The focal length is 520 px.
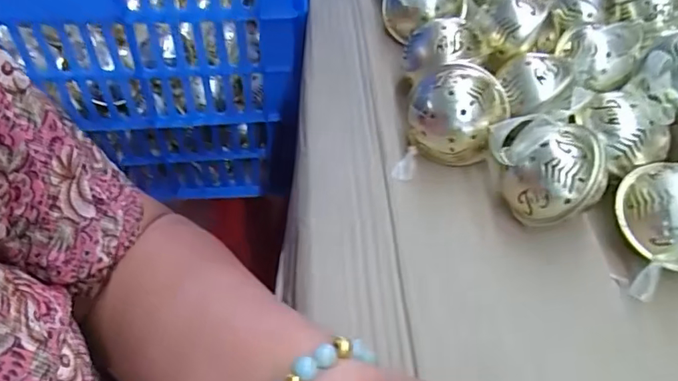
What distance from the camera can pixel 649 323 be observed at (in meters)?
0.28

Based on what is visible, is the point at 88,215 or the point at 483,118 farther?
the point at 483,118

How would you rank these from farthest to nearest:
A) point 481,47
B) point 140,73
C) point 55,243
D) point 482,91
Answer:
point 140,73 > point 481,47 > point 482,91 > point 55,243

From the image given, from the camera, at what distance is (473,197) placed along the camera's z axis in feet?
1.09

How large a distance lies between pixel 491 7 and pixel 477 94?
0.11 m

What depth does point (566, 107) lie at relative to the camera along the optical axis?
32.2 cm

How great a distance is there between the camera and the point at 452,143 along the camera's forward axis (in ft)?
1.04

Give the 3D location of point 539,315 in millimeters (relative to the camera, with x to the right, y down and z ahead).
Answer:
(110, 69, 292)

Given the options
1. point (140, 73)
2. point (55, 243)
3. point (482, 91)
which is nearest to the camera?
point (55, 243)

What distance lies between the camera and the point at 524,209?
0.30 m

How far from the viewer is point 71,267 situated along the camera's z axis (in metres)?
0.24

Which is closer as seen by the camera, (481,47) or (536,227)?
(536,227)

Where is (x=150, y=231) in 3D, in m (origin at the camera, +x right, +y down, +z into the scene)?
(-0.109, 0.024, 0.300)

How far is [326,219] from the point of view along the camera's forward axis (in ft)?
1.04

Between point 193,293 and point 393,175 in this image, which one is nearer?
point 193,293

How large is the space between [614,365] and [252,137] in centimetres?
43.1

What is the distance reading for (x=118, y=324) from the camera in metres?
0.27

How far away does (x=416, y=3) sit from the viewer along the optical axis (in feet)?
1.31

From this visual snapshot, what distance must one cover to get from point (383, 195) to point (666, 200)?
147mm

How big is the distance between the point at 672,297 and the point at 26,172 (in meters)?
0.32

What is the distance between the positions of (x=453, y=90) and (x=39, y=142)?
0.723ft

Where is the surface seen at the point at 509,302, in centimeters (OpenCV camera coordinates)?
(9.5, 6.3, 29.7)

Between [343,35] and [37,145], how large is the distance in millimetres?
278
